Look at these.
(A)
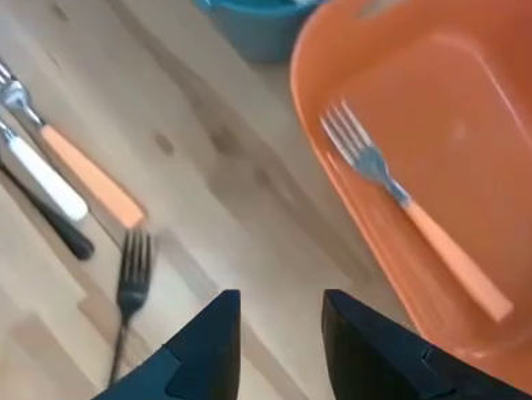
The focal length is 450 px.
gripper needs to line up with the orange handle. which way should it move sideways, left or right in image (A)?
left
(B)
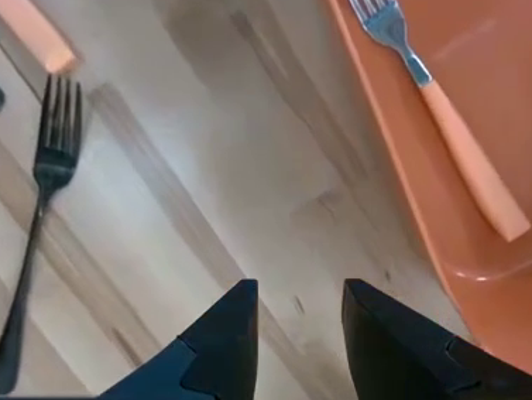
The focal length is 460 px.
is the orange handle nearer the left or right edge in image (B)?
right
